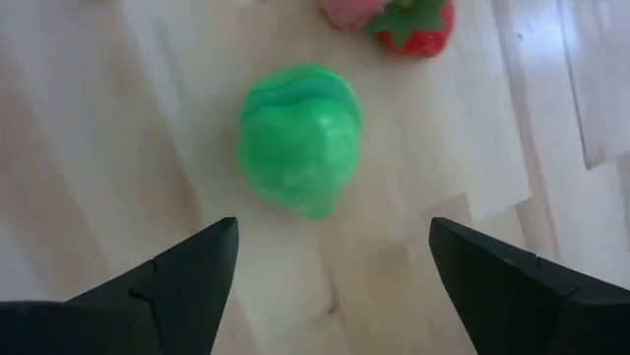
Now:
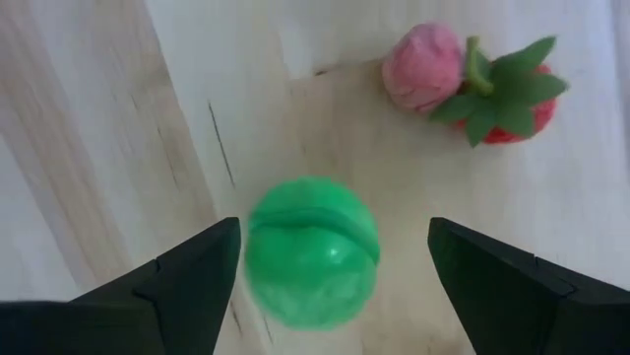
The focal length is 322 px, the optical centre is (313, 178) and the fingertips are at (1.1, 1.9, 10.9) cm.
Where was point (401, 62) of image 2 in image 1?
out of view
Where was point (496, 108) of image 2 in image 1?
[411, 18]
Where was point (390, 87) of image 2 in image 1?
[327, 6]
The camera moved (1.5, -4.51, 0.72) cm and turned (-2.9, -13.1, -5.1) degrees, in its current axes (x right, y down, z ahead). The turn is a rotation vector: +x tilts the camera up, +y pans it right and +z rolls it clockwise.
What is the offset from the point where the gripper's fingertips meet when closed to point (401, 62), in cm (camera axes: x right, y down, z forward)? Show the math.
Match in image 1: out of view, so can't triangulate
Depth ~ 11.1 cm
Right of the camera = (x - centre x) * depth / focal length = (401 - 313) * 11.1 / 322 = 3.0 cm
Down from the camera = (y - centre y) * depth / focal length = (62 - 178) * 11.1 / 322 = -4.0 cm
From the fingertips = (right, down, depth) - fingertips = (3.0, -4.0, 11.1) - (1.1, 1.9, 10.9) = (1.9, -5.9, 0.2) cm
Is that point where the fingertips would close? no
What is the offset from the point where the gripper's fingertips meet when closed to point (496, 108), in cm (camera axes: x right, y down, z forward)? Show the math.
Match in image 1: (411, 18)
Lens distortion: small
Without the rotation = (411, 18) rotated by (2.9, 13.1, 5.1) degrees = (521, -8)
Shift in y = -8 - 108 = -116 px
Pixels from centre = -8 - 178 = -186 px
Depth = (focal length * move down - pixels from centre * move ahead) / shift = (322 * (-4.51) - (-186) * 0.72) / (-116) = (-1452.22 - (-133.92)) / (-116) = -1318.3 / (-116) = 11.4 cm
Right of the camera = (x - centre x) * depth / focal length = (496 - 313) * 11.4 / 322 = 6.5 cm
Down from the camera = (y - centre y) * depth / focal length = (108 - 178) * 11.4 / 322 = -2.5 cm
From the fingertips = (right, down, depth) - fingertips = (6.5, -2.5, 11.4) - (1.1, 1.9, 10.9) = (5.4, -4.4, 0.5) cm
Is that point where the fingertips would close? no
